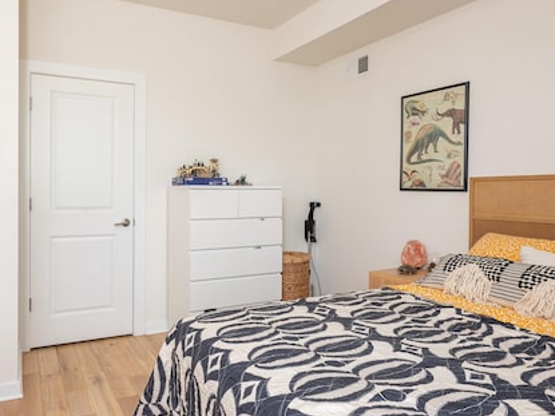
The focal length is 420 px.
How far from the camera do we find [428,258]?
126 inches

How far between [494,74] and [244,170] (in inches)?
79.6

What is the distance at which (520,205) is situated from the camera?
2.69m

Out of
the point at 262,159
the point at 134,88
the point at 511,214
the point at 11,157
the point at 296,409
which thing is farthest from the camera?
the point at 262,159

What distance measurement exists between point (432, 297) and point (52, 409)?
205 centimetres

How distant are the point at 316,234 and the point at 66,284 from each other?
7.65ft

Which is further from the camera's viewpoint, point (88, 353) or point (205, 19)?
point (205, 19)

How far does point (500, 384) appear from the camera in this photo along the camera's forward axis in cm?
130

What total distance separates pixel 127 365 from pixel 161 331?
0.71m

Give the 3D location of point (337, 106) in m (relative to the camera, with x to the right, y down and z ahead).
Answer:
(0.54, -0.95, 4.00)

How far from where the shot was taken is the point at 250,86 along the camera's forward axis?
391 cm

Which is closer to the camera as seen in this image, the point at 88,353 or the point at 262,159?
the point at 88,353

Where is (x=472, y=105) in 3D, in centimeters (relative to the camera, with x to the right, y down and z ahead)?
(125, -67, 293)

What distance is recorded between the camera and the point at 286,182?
416 centimetres

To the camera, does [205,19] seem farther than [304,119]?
No

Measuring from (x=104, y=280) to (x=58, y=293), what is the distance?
1.17 feet

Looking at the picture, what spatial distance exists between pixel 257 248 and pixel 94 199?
4.50 feet

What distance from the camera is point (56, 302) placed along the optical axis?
3024 mm

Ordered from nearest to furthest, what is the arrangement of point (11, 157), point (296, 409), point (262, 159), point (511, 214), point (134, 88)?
1. point (296, 409)
2. point (11, 157)
3. point (511, 214)
4. point (134, 88)
5. point (262, 159)

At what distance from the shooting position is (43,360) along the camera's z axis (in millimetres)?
2754

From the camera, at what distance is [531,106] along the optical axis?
2650 millimetres

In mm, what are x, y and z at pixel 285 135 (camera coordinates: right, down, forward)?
(63, -704, 4130)

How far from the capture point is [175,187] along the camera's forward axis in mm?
3324
